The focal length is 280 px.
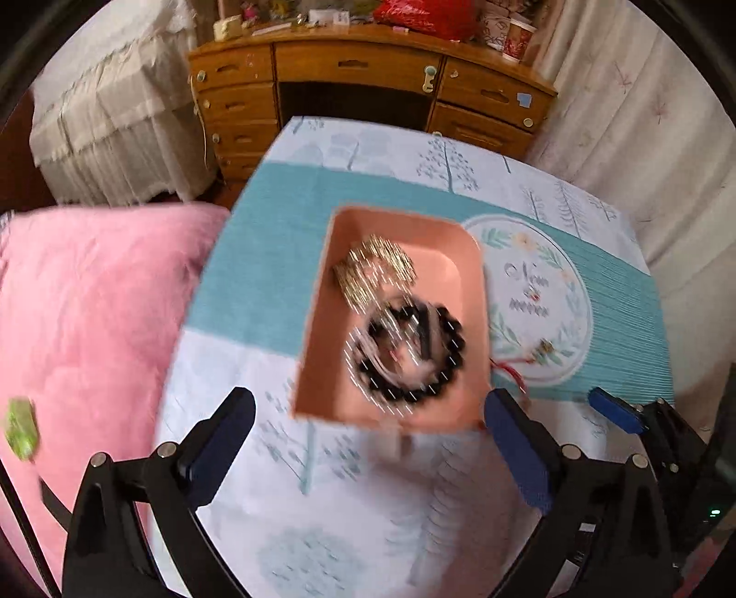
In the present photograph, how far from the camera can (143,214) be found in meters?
0.428

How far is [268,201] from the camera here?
28.7cm

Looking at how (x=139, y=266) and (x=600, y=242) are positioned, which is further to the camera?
(x=139, y=266)

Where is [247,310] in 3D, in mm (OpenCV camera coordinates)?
(-105, -2, 237)

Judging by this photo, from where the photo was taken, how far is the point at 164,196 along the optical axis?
40.97 inches

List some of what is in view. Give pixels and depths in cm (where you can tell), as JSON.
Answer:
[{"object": "wooden desk", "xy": [368, 69], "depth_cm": 58.5}, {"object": "gold chain", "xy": [373, 272]}, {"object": "pink tray", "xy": [437, 249], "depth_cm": 26.8}, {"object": "black bead bracelet", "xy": [453, 341]}, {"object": "pink quilt", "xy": [92, 322]}, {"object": "green scrap", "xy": [19, 428]}]

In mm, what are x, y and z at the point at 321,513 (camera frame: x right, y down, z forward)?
(-34, 155, 176)

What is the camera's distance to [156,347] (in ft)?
1.204

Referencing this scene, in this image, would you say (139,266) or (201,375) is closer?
(201,375)

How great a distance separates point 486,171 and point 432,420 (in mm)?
337

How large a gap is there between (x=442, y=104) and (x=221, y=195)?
99.0 cm

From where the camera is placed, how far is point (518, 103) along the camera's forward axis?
22.37 inches

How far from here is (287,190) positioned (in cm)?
29.6

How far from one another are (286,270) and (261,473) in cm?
17.9

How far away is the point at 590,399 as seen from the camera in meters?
0.165

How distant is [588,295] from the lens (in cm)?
27.4

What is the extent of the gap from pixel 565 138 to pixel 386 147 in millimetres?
589

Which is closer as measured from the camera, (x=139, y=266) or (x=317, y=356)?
(x=317, y=356)
